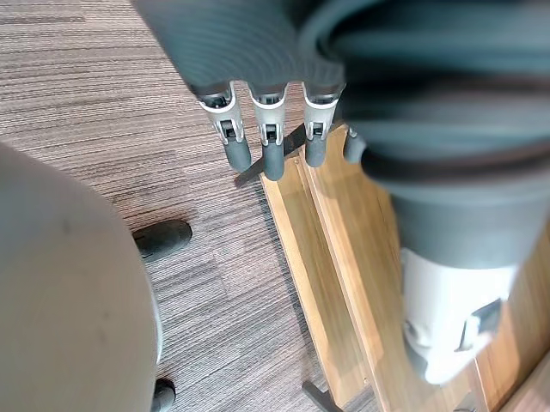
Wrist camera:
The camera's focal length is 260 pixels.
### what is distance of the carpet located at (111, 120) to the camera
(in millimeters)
490 mm.

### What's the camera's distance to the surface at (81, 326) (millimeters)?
106 mm.

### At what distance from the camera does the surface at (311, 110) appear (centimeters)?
13.4 cm.

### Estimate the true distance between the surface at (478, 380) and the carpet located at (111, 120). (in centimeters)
65.9 cm.

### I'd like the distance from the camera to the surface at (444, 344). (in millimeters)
68 mm.

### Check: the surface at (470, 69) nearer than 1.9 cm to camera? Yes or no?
No.

